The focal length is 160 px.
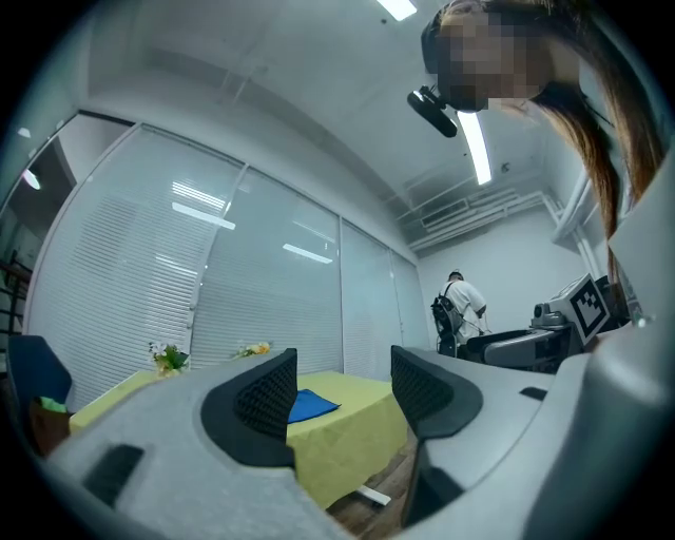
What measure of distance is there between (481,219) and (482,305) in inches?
68.01

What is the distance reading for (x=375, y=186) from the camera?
263.8 cm

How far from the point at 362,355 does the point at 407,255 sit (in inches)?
86.47

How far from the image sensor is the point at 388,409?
562 millimetres

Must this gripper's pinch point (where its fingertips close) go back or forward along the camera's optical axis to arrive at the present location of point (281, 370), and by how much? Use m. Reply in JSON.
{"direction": "back", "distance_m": 0.034}

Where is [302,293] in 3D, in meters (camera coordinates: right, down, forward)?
(-0.294, 0.172, 1.169)

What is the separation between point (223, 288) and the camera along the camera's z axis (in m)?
0.800

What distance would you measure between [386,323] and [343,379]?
106.4 centimetres

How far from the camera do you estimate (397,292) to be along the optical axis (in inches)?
87.23

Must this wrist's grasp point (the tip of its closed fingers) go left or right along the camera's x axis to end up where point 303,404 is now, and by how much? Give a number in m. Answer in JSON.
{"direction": "left", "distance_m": 0.155}

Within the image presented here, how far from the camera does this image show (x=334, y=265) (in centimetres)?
150.2

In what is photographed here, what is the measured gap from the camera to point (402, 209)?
3036 mm

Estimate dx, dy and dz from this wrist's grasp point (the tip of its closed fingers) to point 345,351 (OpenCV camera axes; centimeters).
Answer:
(2.6, 63.1, 115.1)

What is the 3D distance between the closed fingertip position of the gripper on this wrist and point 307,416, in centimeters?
54.0

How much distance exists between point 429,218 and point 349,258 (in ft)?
6.983

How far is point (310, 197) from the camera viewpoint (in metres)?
1.524

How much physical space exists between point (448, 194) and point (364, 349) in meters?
3.072

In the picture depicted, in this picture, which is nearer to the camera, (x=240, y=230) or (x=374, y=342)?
(x=240, y=230)

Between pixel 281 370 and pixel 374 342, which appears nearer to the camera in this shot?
pixel 281 370

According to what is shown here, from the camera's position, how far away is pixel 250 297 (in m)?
0.901

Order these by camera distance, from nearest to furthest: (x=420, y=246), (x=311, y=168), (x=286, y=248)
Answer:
(x=286, y=248) → (x=311, y=168) → (x=420, y=246)

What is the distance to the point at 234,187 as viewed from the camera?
988 millimetres

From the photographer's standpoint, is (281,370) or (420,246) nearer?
(281,370)

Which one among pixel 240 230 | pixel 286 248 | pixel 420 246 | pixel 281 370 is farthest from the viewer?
pixel 420 246

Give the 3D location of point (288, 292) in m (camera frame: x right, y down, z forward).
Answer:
(-0.376, 0.155, 1.096)

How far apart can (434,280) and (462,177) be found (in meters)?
2.023

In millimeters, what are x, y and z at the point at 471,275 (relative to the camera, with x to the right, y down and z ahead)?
(2374, 89, 2426)
